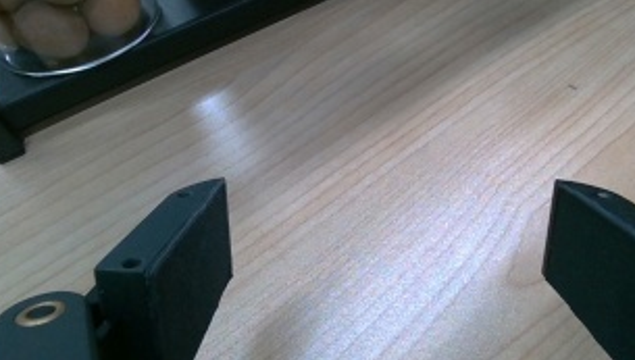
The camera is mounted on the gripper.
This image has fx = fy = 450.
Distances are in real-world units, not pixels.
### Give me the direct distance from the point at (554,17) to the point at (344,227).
12.0 cm or so.

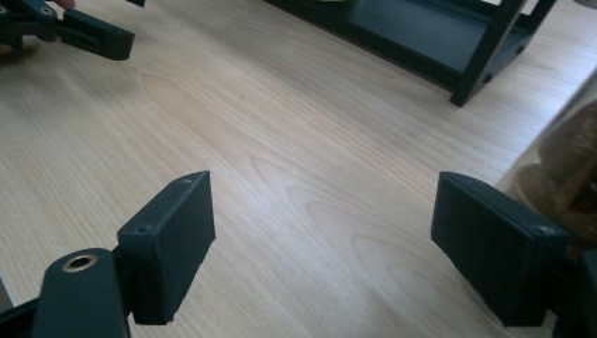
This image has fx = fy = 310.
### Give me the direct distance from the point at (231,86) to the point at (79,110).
10.5 cm or so.

